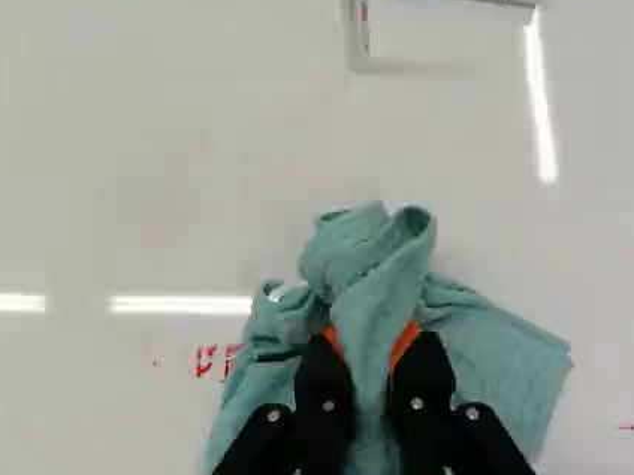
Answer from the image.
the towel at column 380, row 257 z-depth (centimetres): 14
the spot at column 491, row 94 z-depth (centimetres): 25
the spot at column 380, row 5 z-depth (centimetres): 29
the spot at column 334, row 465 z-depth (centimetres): 10
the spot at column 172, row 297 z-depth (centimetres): 23
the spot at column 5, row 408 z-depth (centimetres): 23
